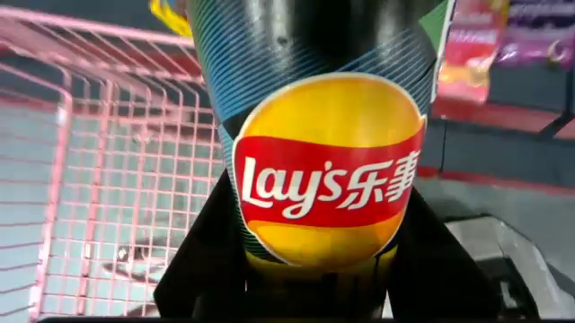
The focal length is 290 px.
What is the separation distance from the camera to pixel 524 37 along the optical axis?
43.2 centimetres

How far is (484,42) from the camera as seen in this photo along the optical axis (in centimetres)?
42.8

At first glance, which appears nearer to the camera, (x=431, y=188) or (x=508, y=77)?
(x=508, y=77)

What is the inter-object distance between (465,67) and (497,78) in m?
0.055

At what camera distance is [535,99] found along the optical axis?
1.436 feet

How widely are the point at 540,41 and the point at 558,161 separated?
21.86 inches

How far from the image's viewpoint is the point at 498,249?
711 mm

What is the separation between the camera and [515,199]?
2.742 feet

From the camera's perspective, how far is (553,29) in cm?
42.7

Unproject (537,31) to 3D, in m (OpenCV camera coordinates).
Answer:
(0.368, -0.198, 0.430)

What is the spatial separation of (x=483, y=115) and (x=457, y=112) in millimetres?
43

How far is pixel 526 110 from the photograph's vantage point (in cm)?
44.3

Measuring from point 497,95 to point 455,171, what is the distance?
440 mm

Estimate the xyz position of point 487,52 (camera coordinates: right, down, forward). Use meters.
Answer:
(0.294, -0.168, 0.428)

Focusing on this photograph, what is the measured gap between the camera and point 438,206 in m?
0.851

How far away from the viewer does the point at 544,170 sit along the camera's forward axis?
2.647ft

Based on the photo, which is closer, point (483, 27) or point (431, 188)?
point (483, 27)

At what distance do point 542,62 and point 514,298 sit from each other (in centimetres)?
61.8

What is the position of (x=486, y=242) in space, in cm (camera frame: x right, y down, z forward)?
(48.4, 18.6, 71.1)

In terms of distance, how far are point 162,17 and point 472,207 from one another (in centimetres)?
89.2

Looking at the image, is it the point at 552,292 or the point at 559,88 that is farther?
the point at 552,292
